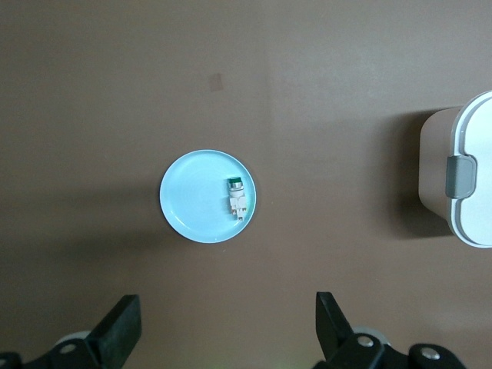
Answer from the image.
Is the target, the light blue plate at (x=192, y=200), left or right of where the fingers are?
Answer:
left
What forward distance along the gripper's pointing direction separates the fingertips from the white lidded box at (x=470, y=138)? In cm, please. Number only.
Answer:
27.4
If we only count the gripper's forward direction, how far is the light blue plate at (x=192, y=200) from the fingertips? In cm, please. Number only.
Answer:
42.5
my fingertips and the small white-and-green component at (x=236, y=198), less than 20cm apart?
Answer:
Nope.
Compute the lateral displacement of the white lidded box at (x=470, y=138) from the center of the fingertips. In cm, please. Number only. Count right as positive.
Answer:
33.2
